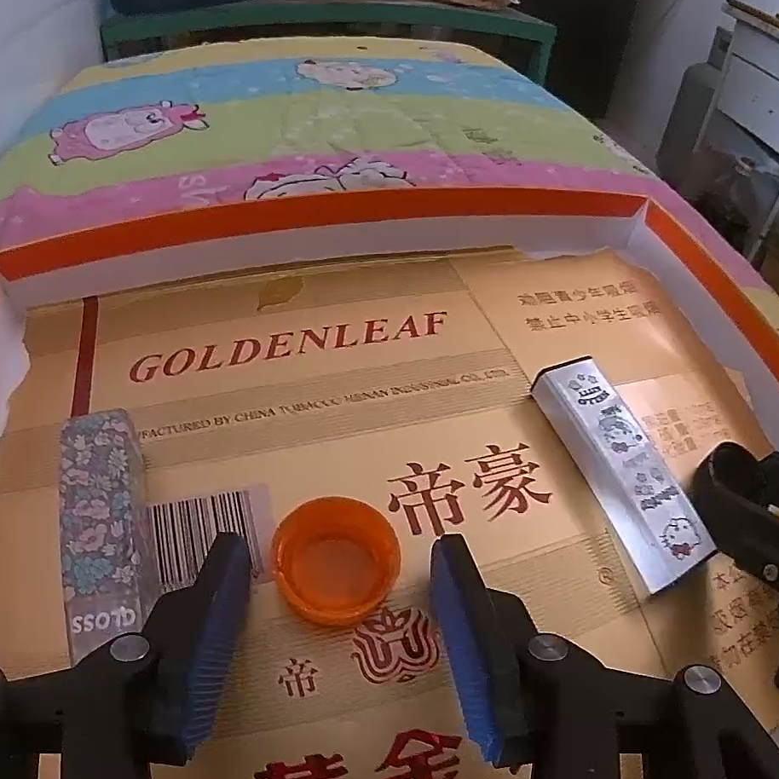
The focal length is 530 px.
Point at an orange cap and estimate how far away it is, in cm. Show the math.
Position in the image: (337, 556)
Endpoints: (336, 497), (336, 626)
Size in the image = 626 − 497 = 129 px
Physical size ≈ 3.1 cm
Depth = focal length × physical size / size in the image = 530 × 3.1 / 129 = 12.7 cm
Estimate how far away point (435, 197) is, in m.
0.198
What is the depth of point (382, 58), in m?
0.451
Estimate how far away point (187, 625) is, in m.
0.086
